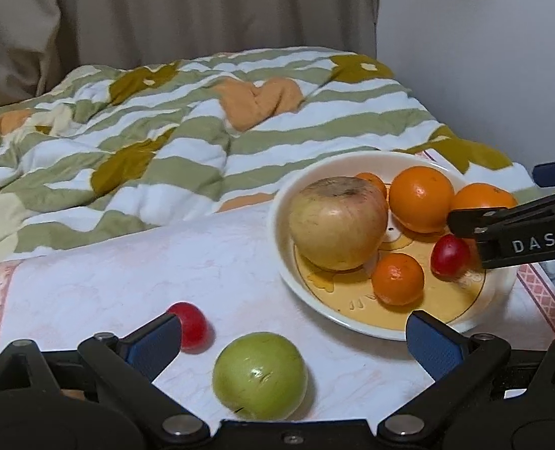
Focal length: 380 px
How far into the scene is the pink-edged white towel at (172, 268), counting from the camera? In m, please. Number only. 0.300
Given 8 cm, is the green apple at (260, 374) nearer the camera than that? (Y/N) N.
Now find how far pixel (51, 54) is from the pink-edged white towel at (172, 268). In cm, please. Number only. 114.0
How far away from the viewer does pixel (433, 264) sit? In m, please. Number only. 0.269
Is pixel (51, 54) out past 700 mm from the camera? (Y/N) Y.
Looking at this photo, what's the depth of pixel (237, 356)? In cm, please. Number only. 19.5
